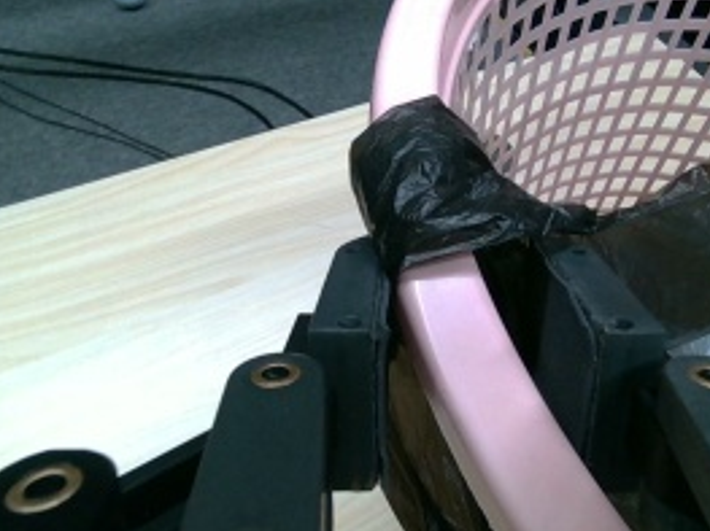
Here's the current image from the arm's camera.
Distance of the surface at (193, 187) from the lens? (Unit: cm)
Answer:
42.1
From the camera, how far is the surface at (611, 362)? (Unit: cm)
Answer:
7.2
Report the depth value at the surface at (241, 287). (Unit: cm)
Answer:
37.9
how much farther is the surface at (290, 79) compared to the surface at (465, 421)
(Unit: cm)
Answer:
136.0
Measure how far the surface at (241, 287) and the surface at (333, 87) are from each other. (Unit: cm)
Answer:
114.4
